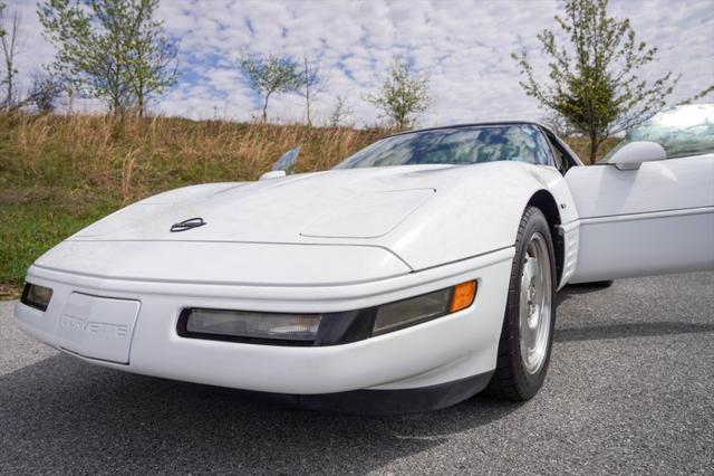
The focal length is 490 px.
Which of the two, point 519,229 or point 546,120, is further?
point 546,120

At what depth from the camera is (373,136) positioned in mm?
12500

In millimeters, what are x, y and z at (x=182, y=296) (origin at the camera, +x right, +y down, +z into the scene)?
(-445, 149, 1252)

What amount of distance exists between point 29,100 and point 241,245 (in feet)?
34.0

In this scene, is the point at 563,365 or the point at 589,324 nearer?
the point at 563,365

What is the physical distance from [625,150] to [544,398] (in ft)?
4.56

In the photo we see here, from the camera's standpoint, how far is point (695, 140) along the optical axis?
2754 mm

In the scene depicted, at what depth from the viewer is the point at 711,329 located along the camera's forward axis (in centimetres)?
257

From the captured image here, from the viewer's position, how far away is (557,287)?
2.12 meters

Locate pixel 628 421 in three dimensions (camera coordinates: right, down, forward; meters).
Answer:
(0.87, 0.59, 1.57)

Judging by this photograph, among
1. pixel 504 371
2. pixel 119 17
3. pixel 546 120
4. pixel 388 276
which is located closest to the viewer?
pixel 388 276

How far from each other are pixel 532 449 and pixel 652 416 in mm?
502

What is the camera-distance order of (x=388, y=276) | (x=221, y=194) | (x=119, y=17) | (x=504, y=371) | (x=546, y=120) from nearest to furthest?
(x=388, y=276) → (x=504, y=371) → (x=221, y=194) → (x=546, y=120) → (x=119, y=17)

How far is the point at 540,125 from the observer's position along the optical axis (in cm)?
280

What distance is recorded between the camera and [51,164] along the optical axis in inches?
303

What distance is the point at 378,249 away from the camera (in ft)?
4.16

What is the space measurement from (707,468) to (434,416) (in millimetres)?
745

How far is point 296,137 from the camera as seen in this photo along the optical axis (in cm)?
1125

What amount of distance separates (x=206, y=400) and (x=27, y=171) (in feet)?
24.5

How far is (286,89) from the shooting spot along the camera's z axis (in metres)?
19.1

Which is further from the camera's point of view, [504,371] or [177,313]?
[504,371]

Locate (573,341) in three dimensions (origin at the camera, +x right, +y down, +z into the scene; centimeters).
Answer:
(107, 51, 243)

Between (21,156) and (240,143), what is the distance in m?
3.72
